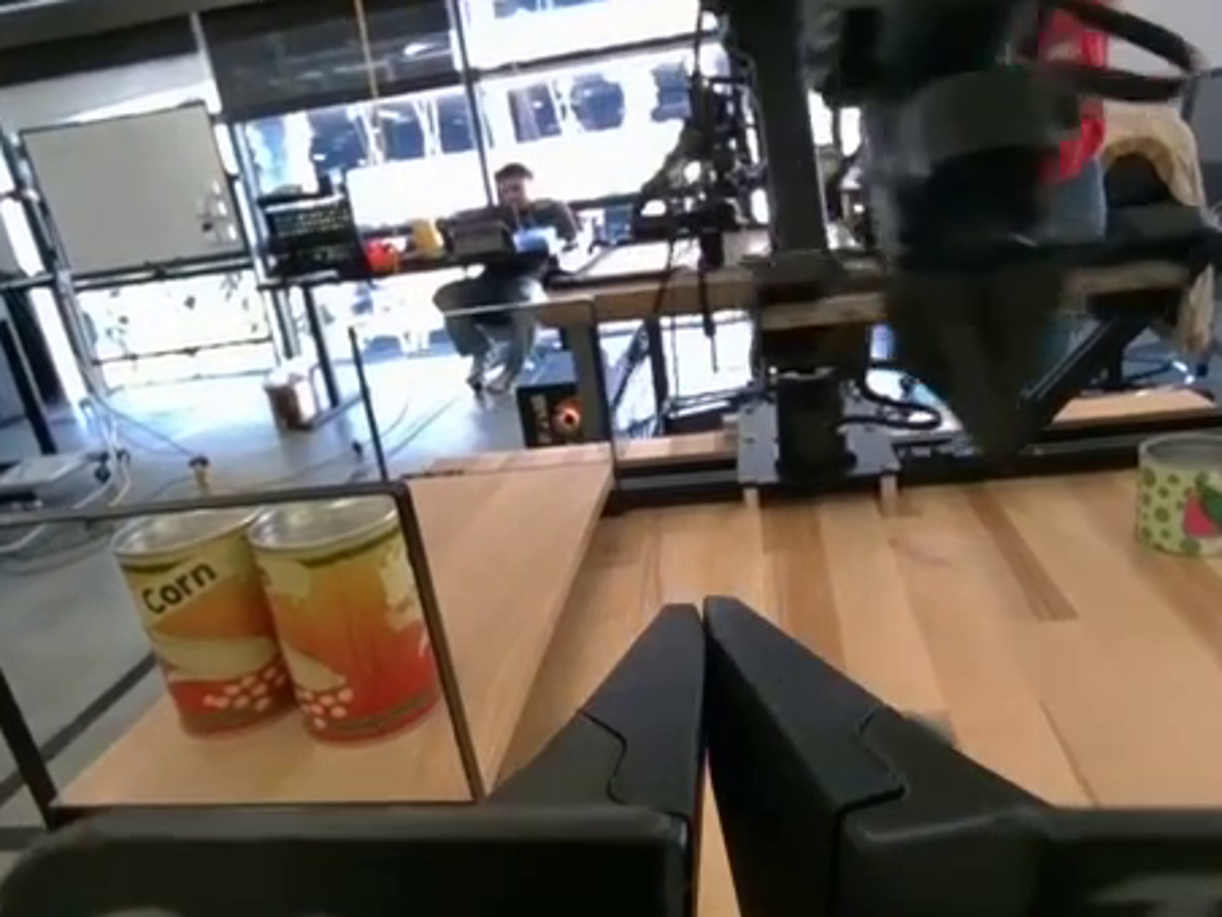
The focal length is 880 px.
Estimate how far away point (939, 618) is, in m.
0.51
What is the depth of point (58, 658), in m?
2.37
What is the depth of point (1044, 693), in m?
0.43
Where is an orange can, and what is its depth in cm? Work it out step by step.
Position in the image: (331, 547)
Opposite edges: (317, 503), (380, 735)
Size in pixels = √((380 − 317)² + (735 − 503)²) = 240 px
Physical size ≈ 10.8 cm
Distance = focal length × physical size / size in pixels = 880 × 10.8 / 240 = 39.6 cm
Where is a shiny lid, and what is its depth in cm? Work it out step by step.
Position in the image: (168, 531)
Opposite edges: (115, 541), (244, 522)
Size in pixels = √((244 − 115)² + (541 − 522)²) = 130 px
Physical size ≈ 6.0 cm
Distance = focal length × physical size / size in pixels = 880 × 6.0 / 130 = 40.6 cm
